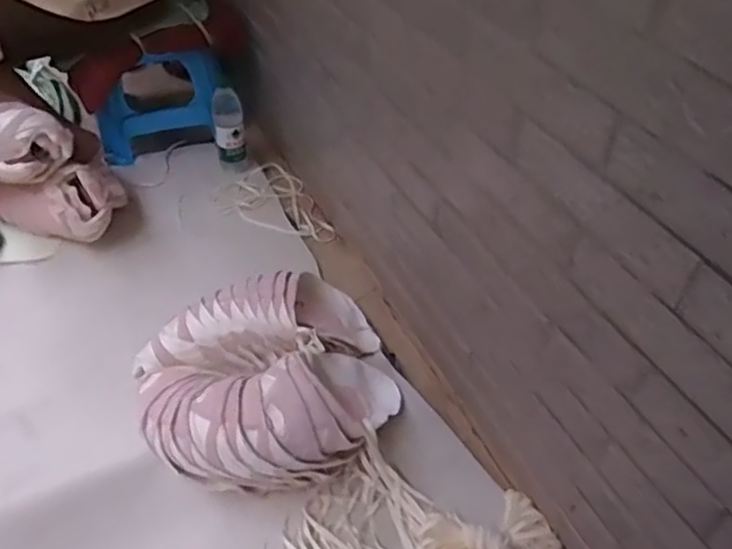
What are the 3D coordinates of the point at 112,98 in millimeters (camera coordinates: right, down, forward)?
(-556, -386, 1424)

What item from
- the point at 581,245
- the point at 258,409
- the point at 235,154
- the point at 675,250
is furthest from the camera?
the point at 235,154

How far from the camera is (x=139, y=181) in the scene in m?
1.477

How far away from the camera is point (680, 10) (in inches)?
18.32

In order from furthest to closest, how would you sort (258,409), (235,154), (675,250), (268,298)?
(235,154)
(268,298)
(258,409)
(675,250)

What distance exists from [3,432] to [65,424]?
0.341 feet

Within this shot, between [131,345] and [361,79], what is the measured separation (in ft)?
2.110

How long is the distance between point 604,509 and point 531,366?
0.599 feet

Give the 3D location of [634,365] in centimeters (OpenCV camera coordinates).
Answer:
(26.0, 8.8, 62.9)

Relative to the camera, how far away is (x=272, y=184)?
1.447 metres

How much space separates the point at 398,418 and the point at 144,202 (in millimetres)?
798

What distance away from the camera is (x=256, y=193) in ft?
4.660

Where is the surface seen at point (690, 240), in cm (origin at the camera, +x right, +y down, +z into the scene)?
(26.1, -2.7, 52.1)

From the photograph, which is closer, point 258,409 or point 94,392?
point 258,409

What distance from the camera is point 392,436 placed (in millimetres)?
992

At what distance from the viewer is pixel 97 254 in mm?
1364

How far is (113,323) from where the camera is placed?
1250 mm

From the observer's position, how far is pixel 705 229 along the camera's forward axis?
0.503 metres

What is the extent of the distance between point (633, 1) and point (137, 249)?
1125mm

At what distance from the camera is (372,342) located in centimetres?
109.3

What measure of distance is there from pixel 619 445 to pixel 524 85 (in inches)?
15.36

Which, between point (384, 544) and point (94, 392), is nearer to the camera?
point (384, 544)

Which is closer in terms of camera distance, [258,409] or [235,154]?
[258,409]
